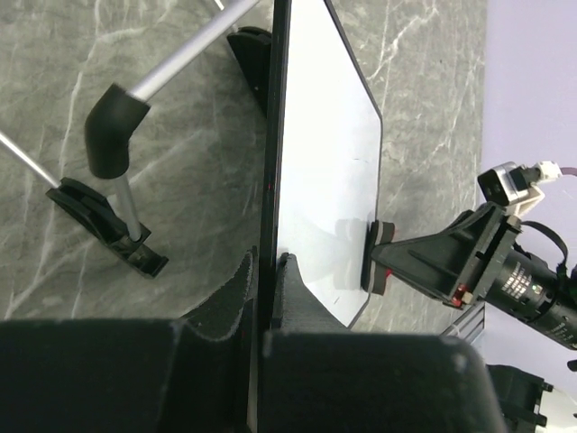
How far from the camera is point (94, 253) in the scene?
0.199 meters

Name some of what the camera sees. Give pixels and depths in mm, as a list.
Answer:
- whiteboard [326,154]: 194 mm

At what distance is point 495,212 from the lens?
31.2cm

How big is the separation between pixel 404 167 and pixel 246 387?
44.0 centimetres

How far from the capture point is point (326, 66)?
180 millimetres

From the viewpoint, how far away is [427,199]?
524 millimetres

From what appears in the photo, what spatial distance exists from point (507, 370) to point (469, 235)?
1.001 feet

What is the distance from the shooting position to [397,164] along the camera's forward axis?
44.9 centimetres

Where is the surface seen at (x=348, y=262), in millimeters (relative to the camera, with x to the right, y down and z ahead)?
(47, 34, 274)

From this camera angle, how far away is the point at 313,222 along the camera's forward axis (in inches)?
7.15

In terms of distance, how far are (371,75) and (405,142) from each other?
109mm

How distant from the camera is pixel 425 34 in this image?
484mm

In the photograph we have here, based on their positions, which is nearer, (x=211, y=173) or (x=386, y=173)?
(x=211, y=173)

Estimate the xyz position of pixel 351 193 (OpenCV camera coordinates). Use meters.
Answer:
(0.047, -0.019, 0.260)

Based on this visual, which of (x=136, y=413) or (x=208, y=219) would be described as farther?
(x=208, y=219)

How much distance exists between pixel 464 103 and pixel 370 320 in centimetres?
43.2

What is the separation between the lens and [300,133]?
15.4cm

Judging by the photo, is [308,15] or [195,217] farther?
[195,217]
